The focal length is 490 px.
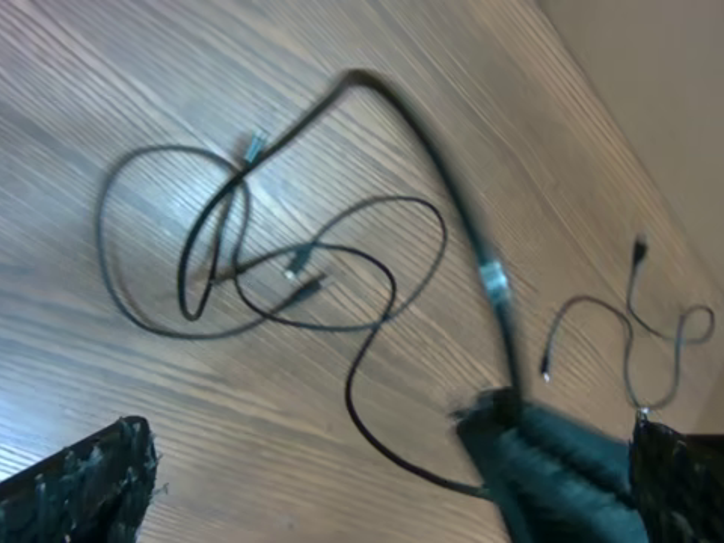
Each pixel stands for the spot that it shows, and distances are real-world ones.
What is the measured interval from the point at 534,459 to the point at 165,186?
0.379m

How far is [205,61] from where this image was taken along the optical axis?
0.417 m

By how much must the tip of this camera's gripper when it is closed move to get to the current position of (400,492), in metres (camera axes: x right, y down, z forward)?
(0.039, 0.224, 0.474)

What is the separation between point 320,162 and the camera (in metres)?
0.473

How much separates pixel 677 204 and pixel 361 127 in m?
0.534

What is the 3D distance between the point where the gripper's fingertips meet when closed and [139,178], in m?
0.380

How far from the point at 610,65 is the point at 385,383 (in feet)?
1.539

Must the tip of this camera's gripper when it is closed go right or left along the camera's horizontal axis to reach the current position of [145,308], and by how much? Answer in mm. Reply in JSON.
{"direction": "left", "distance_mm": 187}

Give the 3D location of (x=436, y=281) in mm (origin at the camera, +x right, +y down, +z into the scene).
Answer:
(85, 11, 551)

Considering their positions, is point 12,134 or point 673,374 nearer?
point 12,134

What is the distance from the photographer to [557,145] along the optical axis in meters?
0.604

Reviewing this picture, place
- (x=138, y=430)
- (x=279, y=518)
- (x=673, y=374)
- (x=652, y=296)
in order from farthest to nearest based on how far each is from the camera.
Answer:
(x=673, y=374) → (x=652, y=296) → (x=279, y=518) → (x=138, y=430)

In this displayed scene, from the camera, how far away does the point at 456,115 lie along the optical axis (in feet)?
1.746

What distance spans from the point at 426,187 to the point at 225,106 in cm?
21.7

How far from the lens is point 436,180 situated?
1.748ft

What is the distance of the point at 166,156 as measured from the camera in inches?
16.34

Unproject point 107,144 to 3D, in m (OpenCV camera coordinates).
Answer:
(-0.197, -0.099, 0.396)

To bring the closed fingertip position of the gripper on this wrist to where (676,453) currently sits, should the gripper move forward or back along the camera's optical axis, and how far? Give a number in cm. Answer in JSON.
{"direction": "back", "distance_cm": 1.8}

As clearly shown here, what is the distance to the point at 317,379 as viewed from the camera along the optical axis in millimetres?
503

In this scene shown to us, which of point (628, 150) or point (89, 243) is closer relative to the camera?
point (89, 243)

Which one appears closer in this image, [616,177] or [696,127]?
[696,127]

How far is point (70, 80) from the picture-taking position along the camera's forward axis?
0.380 metres

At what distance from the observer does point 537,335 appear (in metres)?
0.635

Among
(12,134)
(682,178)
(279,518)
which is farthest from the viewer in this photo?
(682,178)

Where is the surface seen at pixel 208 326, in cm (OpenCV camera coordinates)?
(-13.6, 4.9, 44.9)

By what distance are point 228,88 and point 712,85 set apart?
1.690ft

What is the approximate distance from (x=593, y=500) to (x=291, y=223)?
15.21 inches
